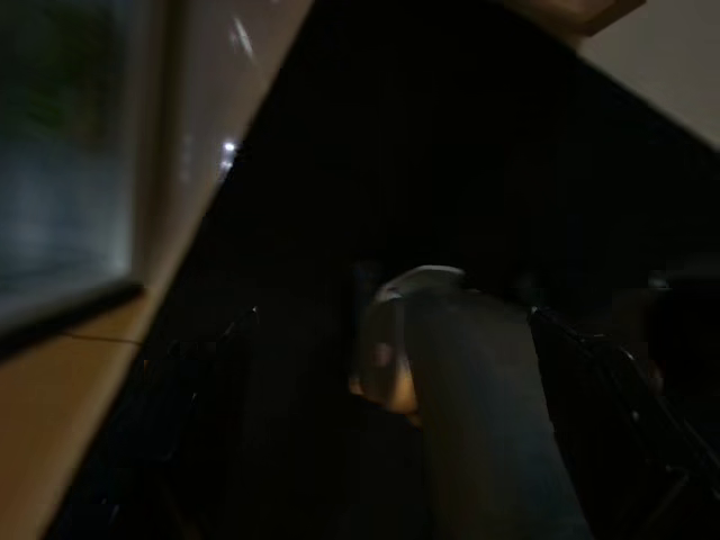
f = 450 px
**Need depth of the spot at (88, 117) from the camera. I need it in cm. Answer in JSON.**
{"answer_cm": 39.5}

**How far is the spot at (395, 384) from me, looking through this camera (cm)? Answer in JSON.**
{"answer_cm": 29.7}

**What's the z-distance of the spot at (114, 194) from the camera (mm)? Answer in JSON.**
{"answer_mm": 452}

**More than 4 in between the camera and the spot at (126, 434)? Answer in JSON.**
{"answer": false}

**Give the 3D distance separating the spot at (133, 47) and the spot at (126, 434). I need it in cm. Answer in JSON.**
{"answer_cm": 47.4}

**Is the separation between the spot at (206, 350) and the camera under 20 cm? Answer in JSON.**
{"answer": true}

